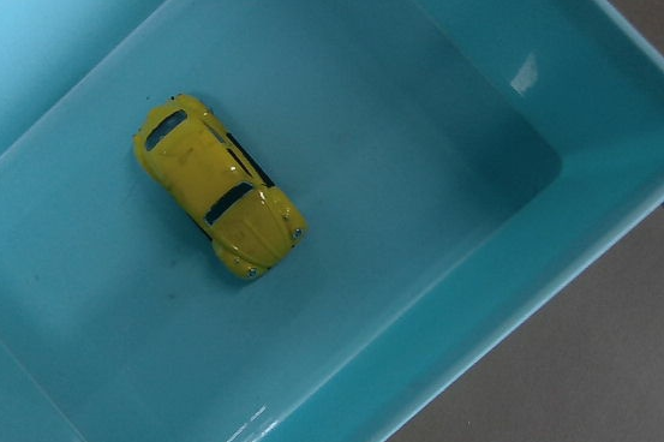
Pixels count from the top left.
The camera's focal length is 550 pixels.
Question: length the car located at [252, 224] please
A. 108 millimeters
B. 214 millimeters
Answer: A

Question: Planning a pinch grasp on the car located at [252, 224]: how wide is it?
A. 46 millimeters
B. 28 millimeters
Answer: A

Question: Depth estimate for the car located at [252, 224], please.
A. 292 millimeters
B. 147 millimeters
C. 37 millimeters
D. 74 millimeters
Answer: A

